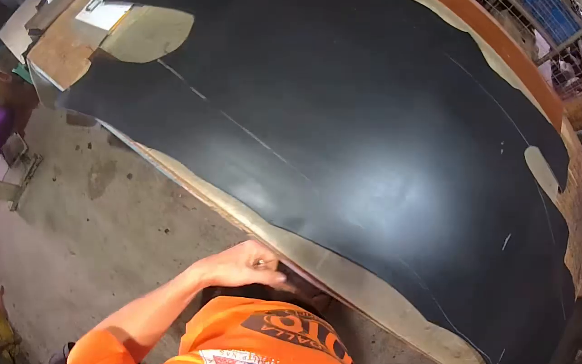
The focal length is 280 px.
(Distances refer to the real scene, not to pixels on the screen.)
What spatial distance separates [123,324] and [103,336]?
0.255 feet

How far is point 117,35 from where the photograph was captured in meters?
0.610

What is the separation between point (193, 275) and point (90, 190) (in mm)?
1389

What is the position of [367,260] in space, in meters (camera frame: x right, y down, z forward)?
(0.173, 0.170, 0.586)

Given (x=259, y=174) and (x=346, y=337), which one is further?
(x=346, y=337)

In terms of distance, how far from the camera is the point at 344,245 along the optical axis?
58.5 centimetres

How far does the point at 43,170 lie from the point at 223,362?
1.975m

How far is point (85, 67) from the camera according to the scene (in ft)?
1.872

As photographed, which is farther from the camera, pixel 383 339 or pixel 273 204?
pixel 383 339

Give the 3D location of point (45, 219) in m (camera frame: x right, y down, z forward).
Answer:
(-1.591, 0.218, 1.281)

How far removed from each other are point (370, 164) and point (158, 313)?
526 millimetres

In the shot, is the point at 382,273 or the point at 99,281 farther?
the point at 99,281

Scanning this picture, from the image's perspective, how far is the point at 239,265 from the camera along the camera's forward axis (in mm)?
404

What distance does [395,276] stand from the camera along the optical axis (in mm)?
584

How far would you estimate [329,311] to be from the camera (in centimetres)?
124.3

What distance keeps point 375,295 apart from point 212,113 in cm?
55.1

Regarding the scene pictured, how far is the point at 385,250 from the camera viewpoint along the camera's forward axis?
1.947ft

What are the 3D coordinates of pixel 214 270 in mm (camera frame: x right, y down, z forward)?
(-114, 133, 393)

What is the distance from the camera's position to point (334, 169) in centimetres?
61.1

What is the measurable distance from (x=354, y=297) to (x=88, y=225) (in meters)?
1.488

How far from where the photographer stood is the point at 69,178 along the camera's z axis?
1329 millimetres
